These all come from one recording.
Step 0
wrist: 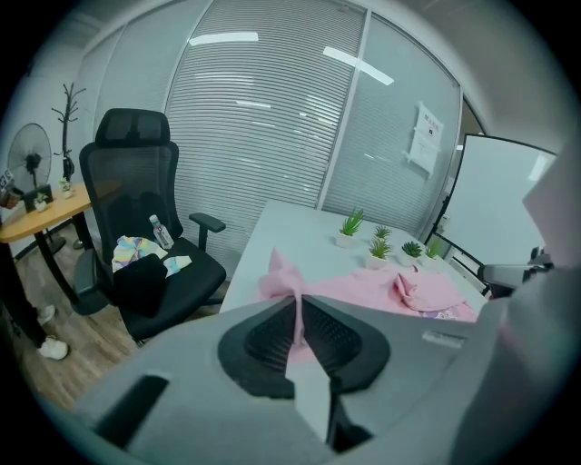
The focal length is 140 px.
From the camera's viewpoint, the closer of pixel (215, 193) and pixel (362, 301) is pixel (362, 301).
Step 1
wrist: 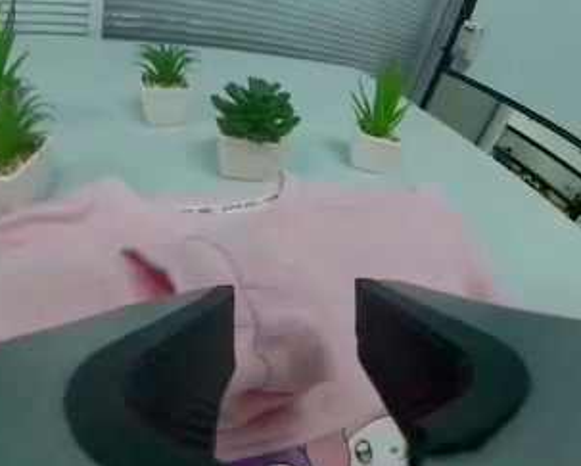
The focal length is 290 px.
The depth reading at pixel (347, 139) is 36.8 cm.
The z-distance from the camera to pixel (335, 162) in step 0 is 72.1 cm.
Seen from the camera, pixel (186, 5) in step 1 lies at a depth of 49.5 cm.
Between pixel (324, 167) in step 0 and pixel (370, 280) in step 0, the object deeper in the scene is pixel (324, 167) in step 0.
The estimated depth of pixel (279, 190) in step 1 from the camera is 25.0 cm.
